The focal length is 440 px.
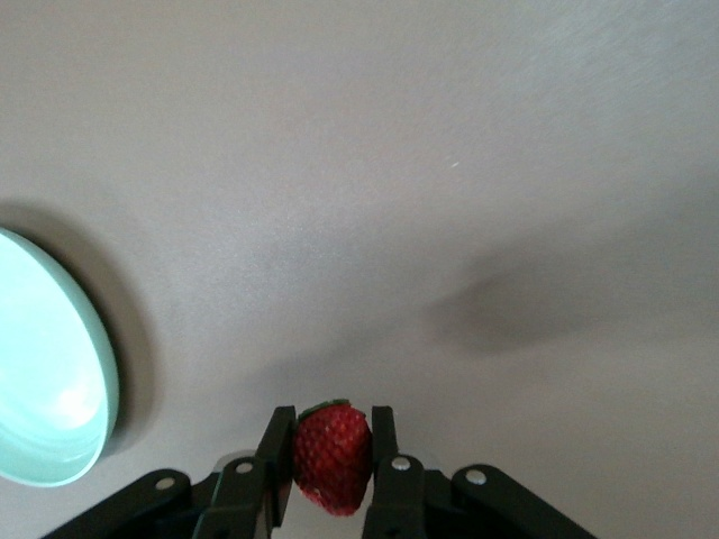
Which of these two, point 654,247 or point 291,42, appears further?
point 291,42

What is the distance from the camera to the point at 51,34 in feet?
0.77

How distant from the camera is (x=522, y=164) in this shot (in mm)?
186

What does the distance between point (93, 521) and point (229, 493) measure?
0.095 feet

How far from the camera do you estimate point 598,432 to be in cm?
20.6

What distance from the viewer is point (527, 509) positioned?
9.6 cm

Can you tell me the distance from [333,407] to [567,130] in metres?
0.14

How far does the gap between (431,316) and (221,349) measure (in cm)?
13.0

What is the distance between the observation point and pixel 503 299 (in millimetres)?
204

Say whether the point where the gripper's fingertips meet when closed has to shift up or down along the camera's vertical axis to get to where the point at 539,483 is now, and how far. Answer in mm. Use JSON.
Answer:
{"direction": "down", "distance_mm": 49}

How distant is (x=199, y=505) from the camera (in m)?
0.11

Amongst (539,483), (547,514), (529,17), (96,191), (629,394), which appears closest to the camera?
(547,514)

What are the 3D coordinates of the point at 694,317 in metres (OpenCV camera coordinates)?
(0.140, 0.019, 0.181)

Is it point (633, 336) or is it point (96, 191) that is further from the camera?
point (96, 191)

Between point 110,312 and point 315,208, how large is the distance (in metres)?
0.17

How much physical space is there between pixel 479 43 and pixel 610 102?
0.06 meters

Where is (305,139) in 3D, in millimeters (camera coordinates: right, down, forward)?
(-28, -64, 211)

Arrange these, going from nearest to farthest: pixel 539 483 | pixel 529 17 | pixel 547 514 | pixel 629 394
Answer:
pixel 547 514
pixel 529 17
pixel 629 394
pixel 539 483

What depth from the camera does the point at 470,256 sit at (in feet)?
0.67

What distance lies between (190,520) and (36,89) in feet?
0.87

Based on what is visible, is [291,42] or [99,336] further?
[99,336]

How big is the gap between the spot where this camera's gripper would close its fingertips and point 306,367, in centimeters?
8.6

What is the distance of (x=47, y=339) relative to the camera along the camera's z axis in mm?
293

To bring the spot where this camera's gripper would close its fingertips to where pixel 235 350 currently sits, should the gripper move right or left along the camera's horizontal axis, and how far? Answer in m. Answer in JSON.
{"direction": "left", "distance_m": 0.065}

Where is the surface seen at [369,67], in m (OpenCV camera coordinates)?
(0.003, -0.091, 0.194)

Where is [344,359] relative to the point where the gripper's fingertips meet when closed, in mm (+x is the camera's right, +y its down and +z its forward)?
(1, -11, 74)

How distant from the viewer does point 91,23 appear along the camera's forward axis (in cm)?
22.7
